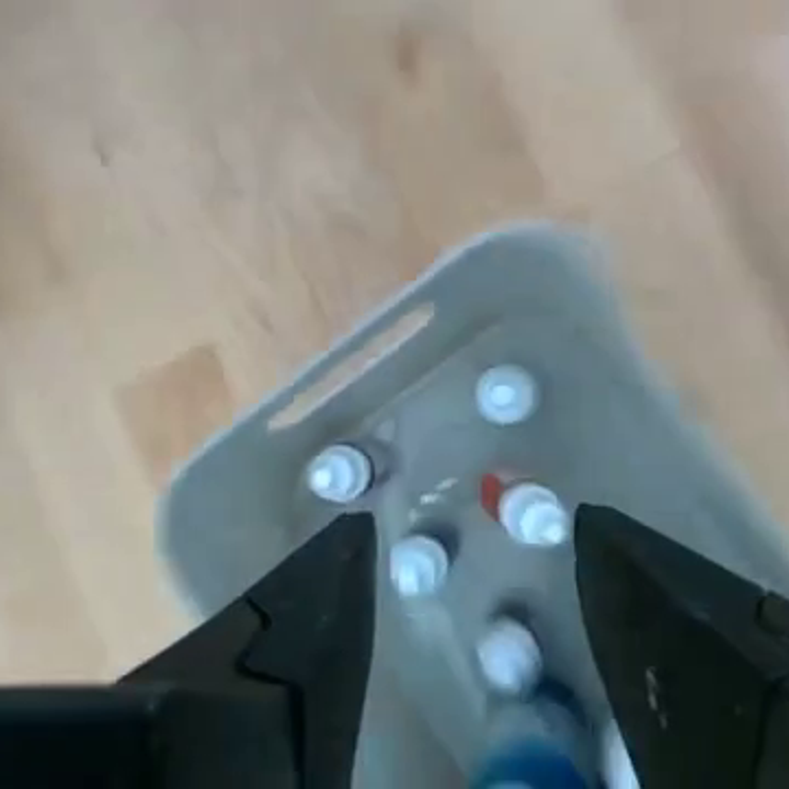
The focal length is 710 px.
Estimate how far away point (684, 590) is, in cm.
7.6
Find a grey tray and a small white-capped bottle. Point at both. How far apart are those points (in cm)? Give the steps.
Grey tray: at (614, 467), depth ≈ 24.6 cm
Small white-capped bottle: at (338, 470), depth ≈ 22.8 cm
Difference across the image ≈ 9.4 cm
Depth difference = 24.6 - 22.8 = 1.8 cm
Distance = √(difference across the image² + depth difference²) = √(9.4² + 1.8²) = 9.6 cm
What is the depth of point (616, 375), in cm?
24.8
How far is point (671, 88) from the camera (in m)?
0.249
